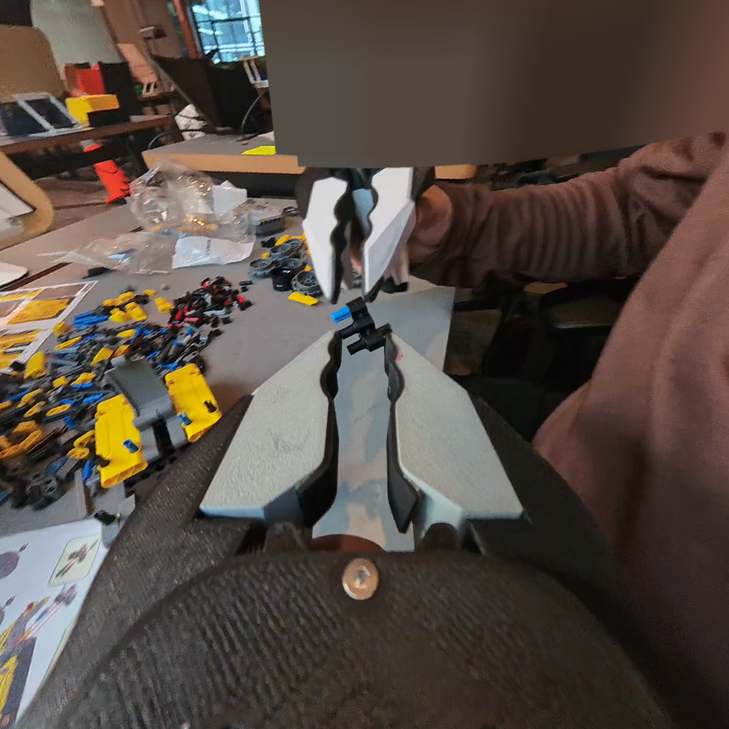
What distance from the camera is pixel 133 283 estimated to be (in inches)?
16.57

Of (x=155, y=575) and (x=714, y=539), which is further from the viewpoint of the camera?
(x=714, y=539)

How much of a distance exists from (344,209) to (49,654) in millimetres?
279

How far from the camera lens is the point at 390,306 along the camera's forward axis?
35.7cm

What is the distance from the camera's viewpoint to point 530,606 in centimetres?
4.7

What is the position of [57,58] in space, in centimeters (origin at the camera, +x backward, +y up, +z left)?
(-488.7, 488.7, 489.9)

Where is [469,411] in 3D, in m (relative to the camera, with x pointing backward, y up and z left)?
(-0.089, -0.014, -0.030)

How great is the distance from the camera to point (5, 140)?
129.3cm

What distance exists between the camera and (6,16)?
3.939 ft

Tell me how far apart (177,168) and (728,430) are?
648mm

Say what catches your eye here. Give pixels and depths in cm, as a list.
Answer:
- grey table (252, 347): 31.2 cm

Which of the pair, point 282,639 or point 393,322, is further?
point 393,322

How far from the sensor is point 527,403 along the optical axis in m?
0.357

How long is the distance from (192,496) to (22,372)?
37.4 centimetres

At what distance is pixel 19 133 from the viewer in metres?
1.393

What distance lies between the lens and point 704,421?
0.146m

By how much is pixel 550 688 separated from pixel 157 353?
35.3 cm

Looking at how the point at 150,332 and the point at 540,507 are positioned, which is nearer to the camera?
the point at 540,507
